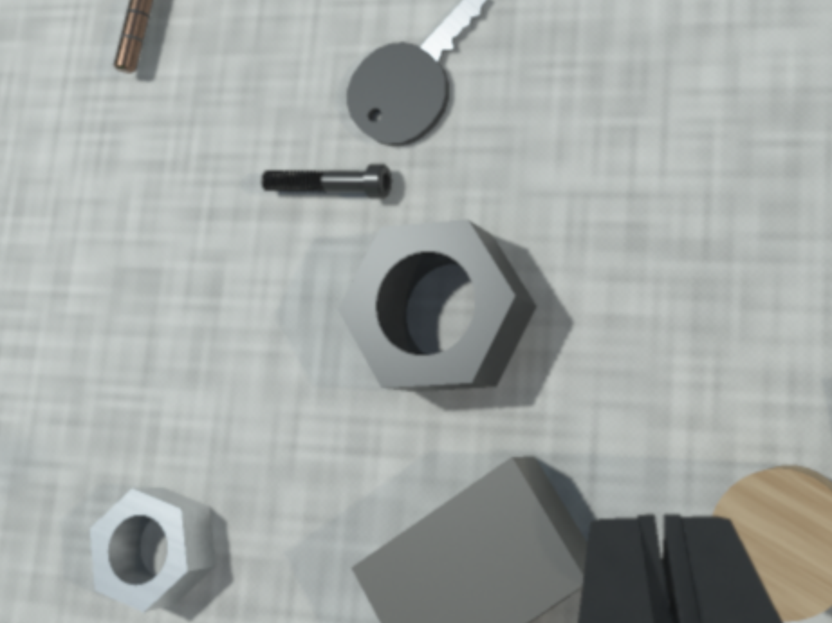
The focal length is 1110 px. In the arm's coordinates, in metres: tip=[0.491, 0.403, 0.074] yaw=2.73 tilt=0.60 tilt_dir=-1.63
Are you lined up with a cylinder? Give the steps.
Cylinder: at (795, 537)
Where the gripper would land if lowered vertically: (732, 500)
Gap right in the picture ≈ 0.010 m
Gap up in the picture ≈ -0.006 m
Picture right, in the arm's axes = (cos(yaw), sin(yaw)) = (cos(2.73), sin(2.73)) = (-0.916, 0.400)
Picture up, in the arm's axes = (-sin(yaw), cos(yaw)) = (-0.400, -0.916)
Move = gap right · picture right + gap up · picture up = 0.010 · (-0.916, 0.400) + (-0.006) · (-0.400, -0.916) = (-0.007, 0.009) m
New position = tip + move = (0.491, 0.403) + (-0.007, 0.009) = (0.484, 0.412) m
Length of the move = √((-0.007)² + 0.009²) = 0.011 m
Lined up (within 0.02 m)? 0.011 < 0.02, so yes
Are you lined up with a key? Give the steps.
Key: at (408, 82)
Where the gripper would land if lowered vertically: (732, 500)
Gap right in the picture ≈ -0.084 m
Gap up in the picture ≈ 0.106 m
Picture right, in the arm's axes = (cos(yaw), sin(yaw)) = (cos(2.73), sin(2.73)) = (-0.916, 0.400)
Picture up, in the arm's axes = (-sin(yaw), cos(yaw)) = (-0.400, -0.916)
Move = gap right · picture right + gap up · picture up = -0.084 · (-0.916, 0.400) + 0.106 · (-0.400, -0.916) = (0.035, -0.131) m
New position = tip + move = (0.491, 0.403) + (0.035, -0.131) = (0.526, 0.272) m
Length of the move = √(0.035² + (-0.131)²) = 0.136 m
Lined up (within 0.02 m)? 0.136 ≥ 0.02, so no
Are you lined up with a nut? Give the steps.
Nut: at (392, 293)
Where the gripper would land if lowered vertically: (732, 500)
Gap right in the picture ≈ -0.085 m
Gap up in the picture ≈ 0.049 m
Picture right, in the arm's axes = (cos(yaw), sin(yaw)) = (cos(2.73), sin(2.73)) = (-0.916, 0.400)
Picture up, in the arm's axes = (-sin(yaw), cos(yaw)) = (-0.400, -0.916)
Move = gap right · picture right + gap up · picture up = -0.085 · (-0.916, 0.400) + 0.049 · (-0.400, -0.916) = (0.058, -0.079) m
New position = tip + move = (0.491, 0.403) + (0.058, -0.079) = (0.549, 0.324) m
Length of the move = √(0.058² + (-0.079)²) = 0.098 m
Lined up (within 0.02 m)? 0.098 ≥ 0.02, so no
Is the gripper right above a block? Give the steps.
Block: at (479, 558)
Where the gripper would land if lowered vertically: (732, 500)
Gap right in the picture ≈ -0.060 m
Gap up in the picture ≈ -0.013 m
Picture right, in the arm's axes = (cos(yaw), sin(yaw)) = (cos(2.73), sin(2.73)) = (-0.916, 0.400)
Picture up, in the arm's axes = (-sin(yaw), cos(yaw)) = (-0.400, -0.916)
Move = gap right · picture right + gap up · picture up = -0.060 · (-0.916, 0.400) + (-0.013) · (-0.400, -0.916) = (0.060, -0.012) m
New position = tip + move = (0.491, 0.403) + (0.060, -0.012) = (0.551, 0.391) m
Length of the move = √(0.060² + (-0.012)²) = 0.061 m
Lined up (within 0.02 m)? 0.061 ≥ 0.02, so no
